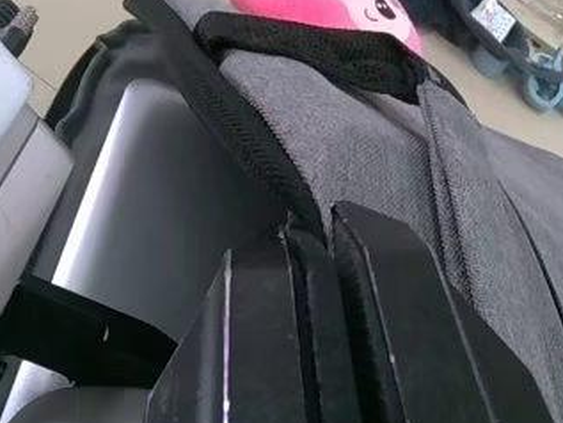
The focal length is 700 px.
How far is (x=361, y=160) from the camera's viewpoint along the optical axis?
0.391 ft

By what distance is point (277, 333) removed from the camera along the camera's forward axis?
0.066 metres

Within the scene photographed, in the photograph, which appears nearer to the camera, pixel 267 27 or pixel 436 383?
pixel 436 383

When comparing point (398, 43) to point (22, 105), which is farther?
point (398, 43)

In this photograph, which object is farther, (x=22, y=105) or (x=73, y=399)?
(x=73, y=399)

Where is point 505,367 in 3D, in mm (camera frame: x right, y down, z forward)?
(21, 14, 66)

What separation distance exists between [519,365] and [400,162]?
6.5cm

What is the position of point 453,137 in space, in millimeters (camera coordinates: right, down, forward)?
(34, -15, 142)

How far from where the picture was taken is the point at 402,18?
0.359 m

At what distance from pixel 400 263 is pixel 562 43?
0.450m

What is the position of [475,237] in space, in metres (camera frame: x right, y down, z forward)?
(0.033, 0.004, 0.122)

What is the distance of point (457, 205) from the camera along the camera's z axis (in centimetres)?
12.5

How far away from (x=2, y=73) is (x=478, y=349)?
77mm

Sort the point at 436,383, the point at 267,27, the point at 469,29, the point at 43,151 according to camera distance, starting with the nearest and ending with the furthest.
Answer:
1. the point at 436,383
2. the point at 43,151
3. the point at 267,27
4. the point at 469,29

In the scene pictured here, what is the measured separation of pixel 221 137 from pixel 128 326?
0.163 ft

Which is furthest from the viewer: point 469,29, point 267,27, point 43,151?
point 469,29

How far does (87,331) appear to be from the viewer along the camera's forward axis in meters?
0.137

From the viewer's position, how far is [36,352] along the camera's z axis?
136 millimetres

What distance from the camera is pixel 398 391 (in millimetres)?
61

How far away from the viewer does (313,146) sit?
112mm

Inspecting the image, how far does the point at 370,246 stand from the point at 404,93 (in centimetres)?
7.9

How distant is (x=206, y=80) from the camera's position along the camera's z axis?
12.3cm

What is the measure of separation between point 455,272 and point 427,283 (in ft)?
0.148
